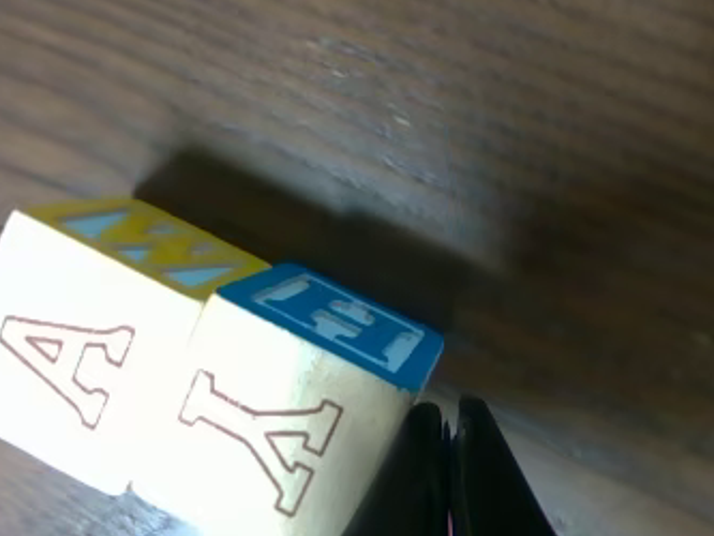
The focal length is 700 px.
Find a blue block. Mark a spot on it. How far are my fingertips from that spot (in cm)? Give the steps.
Where the fingertips would meet: pixel (435, 460), depth ≈ 9.5 cm
Blue block: pixel (380, 339), depth ≈ 10.1 cm
Forward = object depth - fingertip depth = 10.1 - 9.5 = 0.6 cm
Right of the fingertips ≈ -0.8 cm
Down from the fingertips ≈ -1.5 cm
Straight-line distance = sqrt(forward^2 + right^2 + down^2) = sqrt(0.6^2 + (-0.8)^2 + (-1.5)^2) = 1.8 cm
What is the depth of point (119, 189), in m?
0.122
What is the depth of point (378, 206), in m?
0.116
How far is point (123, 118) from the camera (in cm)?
12.1
